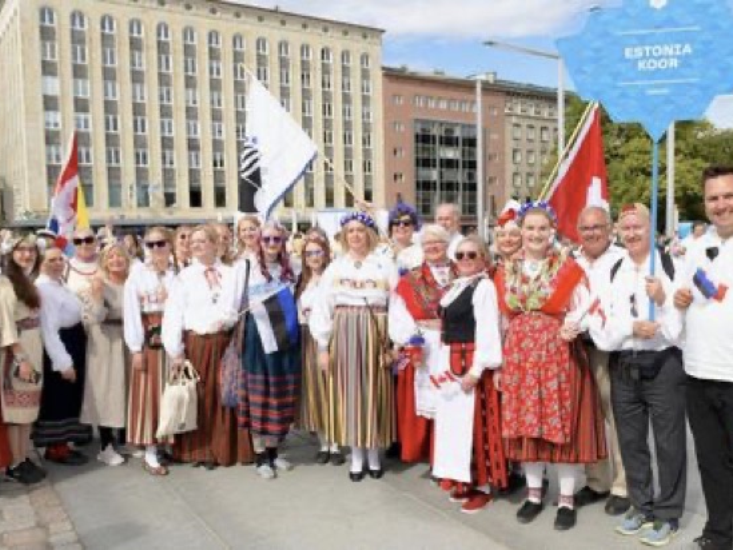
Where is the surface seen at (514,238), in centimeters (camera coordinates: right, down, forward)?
(100, -25, 503)

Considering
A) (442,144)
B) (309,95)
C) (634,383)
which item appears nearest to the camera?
(634,383)

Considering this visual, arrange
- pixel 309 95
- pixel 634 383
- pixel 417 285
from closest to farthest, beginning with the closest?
pixel 634 383 < pixel 417 285 < pixel 309 95

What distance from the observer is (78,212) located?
10205 millimetres

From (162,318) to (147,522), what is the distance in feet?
5.50

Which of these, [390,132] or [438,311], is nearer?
[438,311]

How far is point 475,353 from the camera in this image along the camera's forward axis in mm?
4682

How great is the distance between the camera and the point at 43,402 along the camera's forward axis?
20.5 ft

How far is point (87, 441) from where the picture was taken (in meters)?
6.91

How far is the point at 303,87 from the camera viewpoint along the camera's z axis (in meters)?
64.1

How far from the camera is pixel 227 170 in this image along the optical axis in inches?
2436

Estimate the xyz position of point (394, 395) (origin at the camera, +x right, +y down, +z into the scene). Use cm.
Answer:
(22, 93, 579)

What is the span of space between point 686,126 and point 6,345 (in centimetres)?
4199

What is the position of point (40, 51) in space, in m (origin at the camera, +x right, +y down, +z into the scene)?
(-22.11, -15.22, 52.79)

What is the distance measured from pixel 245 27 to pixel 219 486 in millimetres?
60328

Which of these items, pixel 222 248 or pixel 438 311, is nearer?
pixel 438 311

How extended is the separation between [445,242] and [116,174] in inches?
2194

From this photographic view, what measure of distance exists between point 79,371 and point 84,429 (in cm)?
54

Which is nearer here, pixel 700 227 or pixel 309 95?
pixel 700 227

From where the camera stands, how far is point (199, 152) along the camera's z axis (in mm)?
60452

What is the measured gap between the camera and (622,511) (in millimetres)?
4674

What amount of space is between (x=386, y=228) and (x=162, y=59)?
55363mm

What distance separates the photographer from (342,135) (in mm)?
66304
